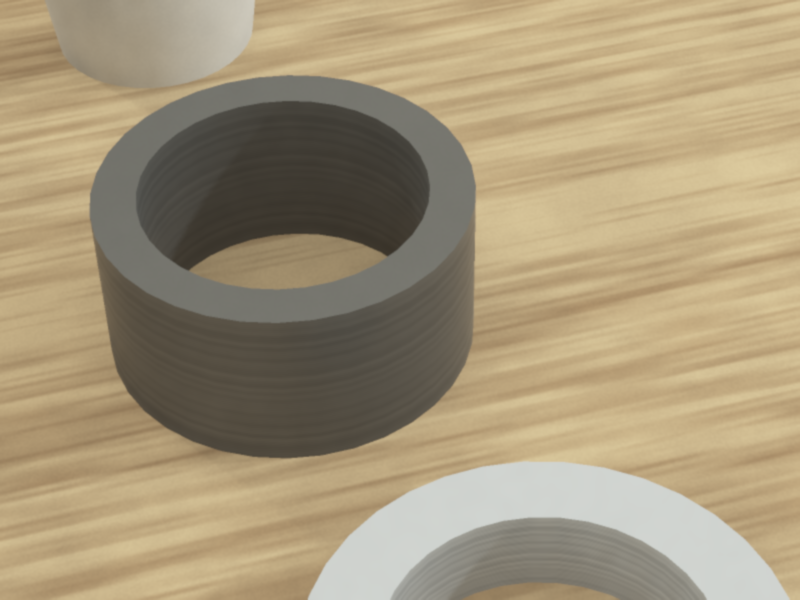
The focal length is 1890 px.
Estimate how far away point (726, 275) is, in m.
0.533
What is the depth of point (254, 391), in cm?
46.8
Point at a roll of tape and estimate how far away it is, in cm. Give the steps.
Location: (292, 340)
Endpoints: (98, 267), (474, 267)
Size in pixels = 474 − 98 = 376 px
True size ≈ 9.6 cm
Distance = focal length × true size / size in pixels = 1890 × 9.6 / 376 = 48.3 cm
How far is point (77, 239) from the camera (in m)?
0.548
